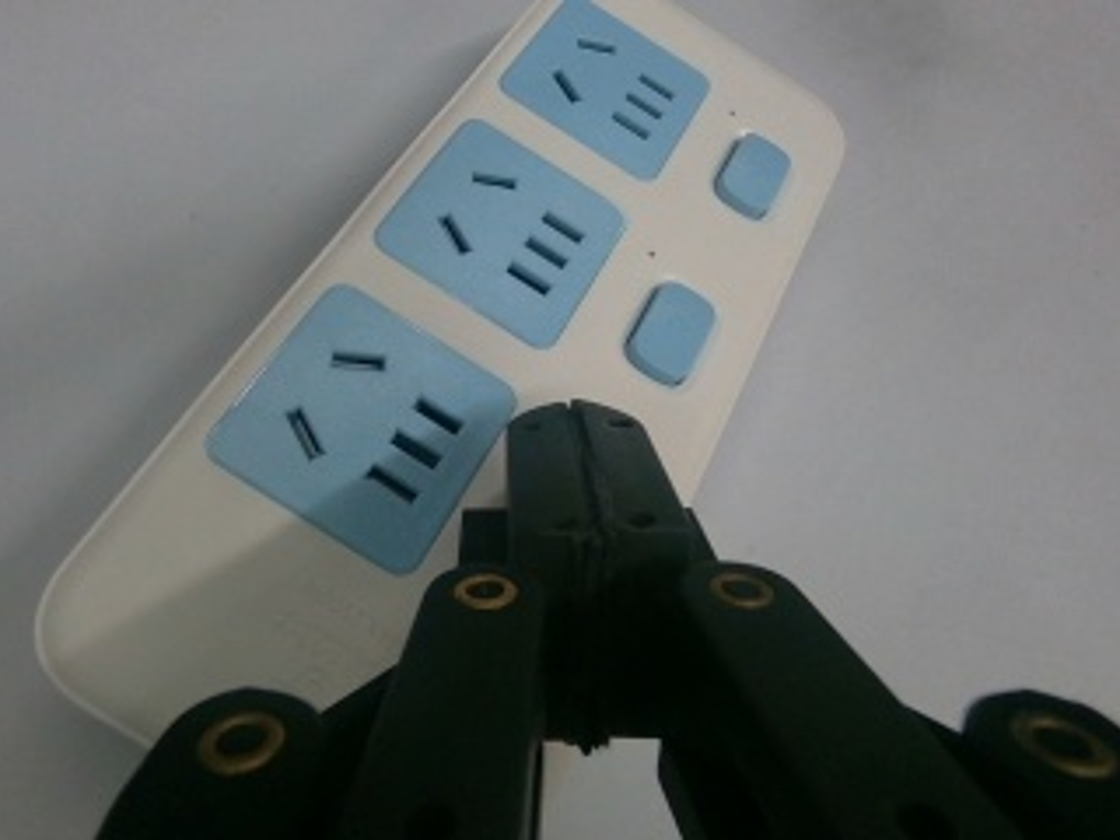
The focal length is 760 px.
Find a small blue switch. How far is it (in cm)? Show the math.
Location: (673, 323)
Endpoints: (642, 319), (702, 349)
Size in pixels = √((702 − 642)² + (349 − 319)²) = 67 px
Physical size ≈ 1.1 cm
Distance from the camera = focal length × physical size ÷ size in pixels = 760 × 1.1 ÷ 67 = 12.5 cm
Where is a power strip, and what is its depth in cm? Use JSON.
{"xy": [554, 267], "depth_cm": 12.8}
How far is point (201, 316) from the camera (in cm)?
14.3
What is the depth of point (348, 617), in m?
0.10
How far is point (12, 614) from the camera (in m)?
0.12
